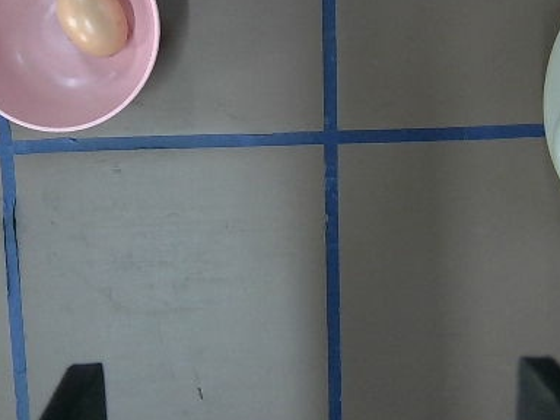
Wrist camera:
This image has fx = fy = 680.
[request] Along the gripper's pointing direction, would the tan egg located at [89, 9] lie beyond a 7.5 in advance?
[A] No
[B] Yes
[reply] B
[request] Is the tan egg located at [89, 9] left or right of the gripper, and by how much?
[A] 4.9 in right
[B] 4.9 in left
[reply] B
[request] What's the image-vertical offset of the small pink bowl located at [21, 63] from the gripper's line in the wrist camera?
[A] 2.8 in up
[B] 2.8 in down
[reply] A
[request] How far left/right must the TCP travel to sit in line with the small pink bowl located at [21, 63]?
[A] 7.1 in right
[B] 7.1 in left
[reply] B
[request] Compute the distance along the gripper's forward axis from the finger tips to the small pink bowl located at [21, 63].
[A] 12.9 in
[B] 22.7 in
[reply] A
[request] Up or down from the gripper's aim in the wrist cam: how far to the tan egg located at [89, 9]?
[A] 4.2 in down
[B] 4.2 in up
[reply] B
